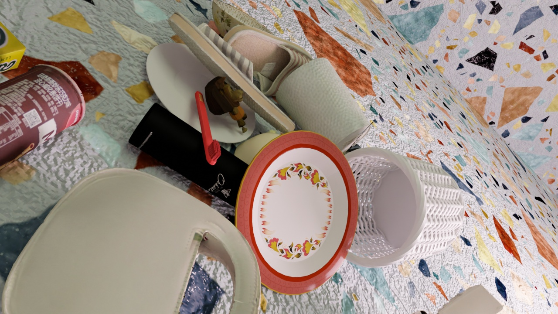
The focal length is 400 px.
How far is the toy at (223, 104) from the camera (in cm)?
63.2
